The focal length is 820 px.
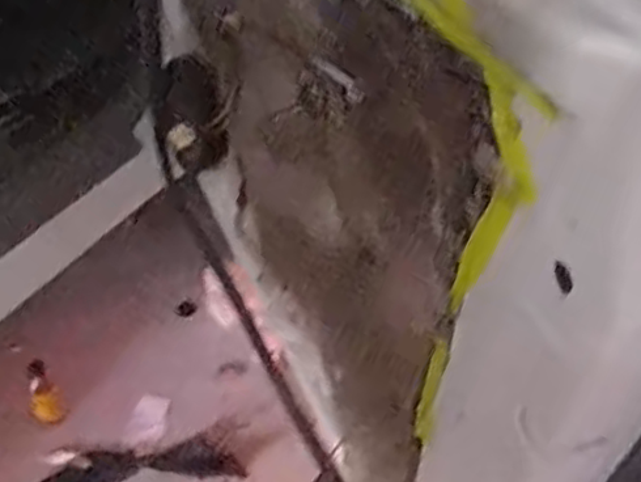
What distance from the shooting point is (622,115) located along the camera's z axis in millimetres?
373

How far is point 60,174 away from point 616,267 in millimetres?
1109

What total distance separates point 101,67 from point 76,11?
0.375 feet

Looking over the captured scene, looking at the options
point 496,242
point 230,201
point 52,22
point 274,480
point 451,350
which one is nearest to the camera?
point 496,242

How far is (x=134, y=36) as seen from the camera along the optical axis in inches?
54.86

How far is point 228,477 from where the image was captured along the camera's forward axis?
65.45 inches

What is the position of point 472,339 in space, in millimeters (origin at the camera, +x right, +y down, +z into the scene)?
(102, 66, 551)

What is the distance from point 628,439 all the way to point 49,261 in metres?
0.990

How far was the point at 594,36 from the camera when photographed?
385 mm

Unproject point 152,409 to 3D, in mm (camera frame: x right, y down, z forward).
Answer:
(-377, 377, 1812)

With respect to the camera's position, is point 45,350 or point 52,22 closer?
point 52,22

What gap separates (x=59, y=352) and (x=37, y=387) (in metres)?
0.084

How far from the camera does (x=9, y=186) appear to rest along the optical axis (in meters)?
1.271

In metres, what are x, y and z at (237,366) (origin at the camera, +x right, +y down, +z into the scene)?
(-0.189, 0.285, 1.851)

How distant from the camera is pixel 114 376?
70.60 inches

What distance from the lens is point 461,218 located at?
52.9 centimetres

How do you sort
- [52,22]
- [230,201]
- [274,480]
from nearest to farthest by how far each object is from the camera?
[230,201], [52,22], [274,480]

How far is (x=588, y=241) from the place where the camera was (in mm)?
413

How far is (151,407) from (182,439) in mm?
153

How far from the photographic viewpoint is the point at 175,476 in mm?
1669

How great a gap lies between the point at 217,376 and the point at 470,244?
55.23 inches

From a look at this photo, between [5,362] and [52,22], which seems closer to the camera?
[52,22]

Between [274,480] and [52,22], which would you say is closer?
[52,22]
